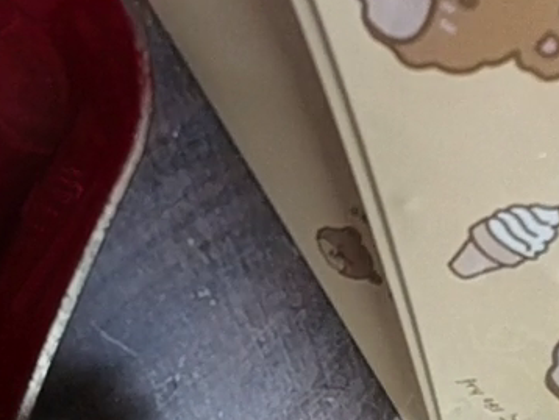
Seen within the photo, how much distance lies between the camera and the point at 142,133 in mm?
86

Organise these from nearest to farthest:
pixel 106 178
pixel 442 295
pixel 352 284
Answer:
pixel 106 178 < pixel 442 295 < pixel 352 284

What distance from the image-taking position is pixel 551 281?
8.9 centimetres

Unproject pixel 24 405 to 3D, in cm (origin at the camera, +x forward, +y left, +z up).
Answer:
(6.9, 3.8, -2.9)

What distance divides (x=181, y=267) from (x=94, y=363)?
0.03 meters

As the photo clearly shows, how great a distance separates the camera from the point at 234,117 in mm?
121

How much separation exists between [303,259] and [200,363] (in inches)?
1.63

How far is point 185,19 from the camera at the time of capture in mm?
109

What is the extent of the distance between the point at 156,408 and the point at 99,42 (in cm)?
7.8

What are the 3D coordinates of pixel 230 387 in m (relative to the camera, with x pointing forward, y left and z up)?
(0.124, 0.012, -0.044)

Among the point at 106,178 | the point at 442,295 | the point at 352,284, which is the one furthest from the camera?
the point at 352,284

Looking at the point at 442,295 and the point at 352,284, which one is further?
the point at 352,284

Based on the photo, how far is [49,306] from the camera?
0.248 ft

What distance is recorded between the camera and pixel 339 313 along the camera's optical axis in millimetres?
151

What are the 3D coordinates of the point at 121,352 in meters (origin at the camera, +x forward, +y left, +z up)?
(0.104, 0.033, -0.030)

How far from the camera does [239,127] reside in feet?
0.40

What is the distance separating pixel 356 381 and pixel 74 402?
0.302 ft

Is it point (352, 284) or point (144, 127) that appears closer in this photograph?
point (144, 127)

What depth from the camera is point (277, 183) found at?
128 mm

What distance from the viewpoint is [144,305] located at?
10.9 cm

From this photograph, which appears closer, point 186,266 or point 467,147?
point 467,147

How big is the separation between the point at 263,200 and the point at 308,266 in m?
0.02
